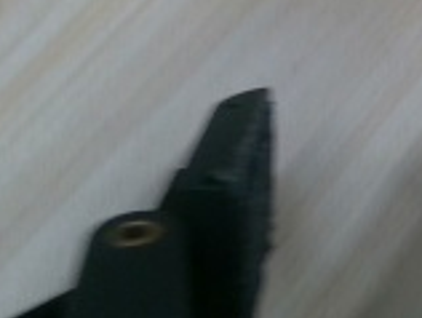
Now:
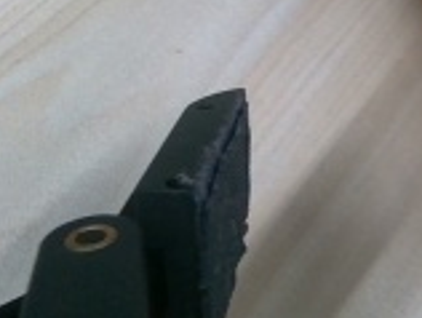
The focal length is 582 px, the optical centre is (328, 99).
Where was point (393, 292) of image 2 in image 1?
[350, 62]
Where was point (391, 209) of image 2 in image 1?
out of view
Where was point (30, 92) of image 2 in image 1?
out of view
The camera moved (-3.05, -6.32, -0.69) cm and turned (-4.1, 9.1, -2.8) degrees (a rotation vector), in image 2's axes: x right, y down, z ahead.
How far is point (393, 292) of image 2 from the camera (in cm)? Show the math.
Same point in image 1: (350, 62)
Lens distortion: small
With the camera's turn undone = (350, 62) rotated by (4.1, -9.1, 2.8) degrees = (260, 18)
Parallax in y = 18 − 292 = -274 px
Pixels from centre = 18 − 99 = -81 px
Depth = (focal length × move down − pixels from centre × move ahead) / parallax = (582 × (-6.32) − (-81) × (-0.69)) / (-274) = (-3678.24 − 55.89) / (-274) = -3734.13 / (-274) = 13.6 cm
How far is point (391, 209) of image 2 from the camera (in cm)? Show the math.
Same point in image 1: out of view, so can't triangulate
Depth by eye ≈ 14.3 cm
